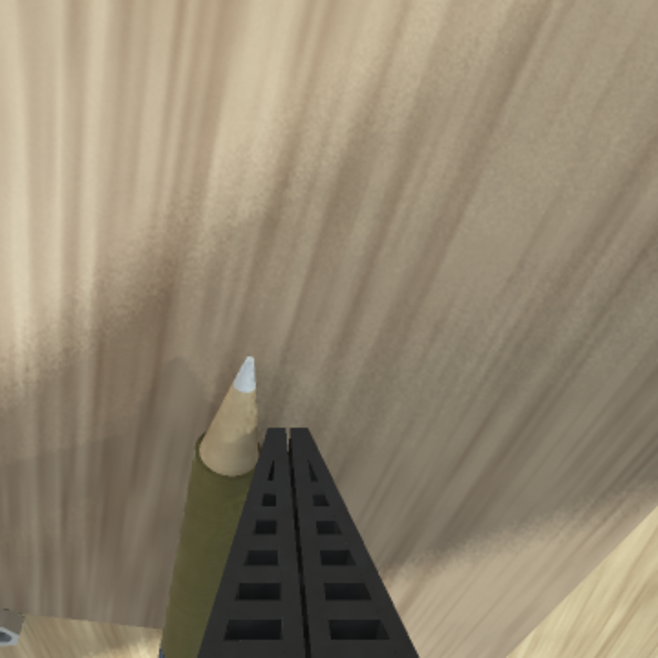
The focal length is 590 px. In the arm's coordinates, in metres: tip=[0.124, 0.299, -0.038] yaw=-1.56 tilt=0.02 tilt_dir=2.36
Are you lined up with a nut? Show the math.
Nut: pixel (2, 627)
Where the gripper would land: (285, 405)
Error right in the picture ≈ -0.094 m
Error up in the picture ≈ -0.103 m
Picture right, in the arm's axes = (cos(yaw), sin(yaw)) = (cos(-1.56), sin(-1.56)) = (0.011, -1.000)
Picture up, in the arm's axes = (-sin(yaw), cos(yaw)) = (1.000, 0.011)
Move = error right · picture right + error up · picture up = -0.094 · (0.011, -1.000) + (-0.103) · (1.000, 0.011) = (-0.104, 0.093) m
New position = tip + move = (0.124, 0.299) + (-0.104, 0.093) = (0.020, 0.392) m
Distance to move = √((-0.104)² + 0.093²) = 0.140 m
Lined up (within 0.02 m)? 0.140 ≥ 0.02, so no
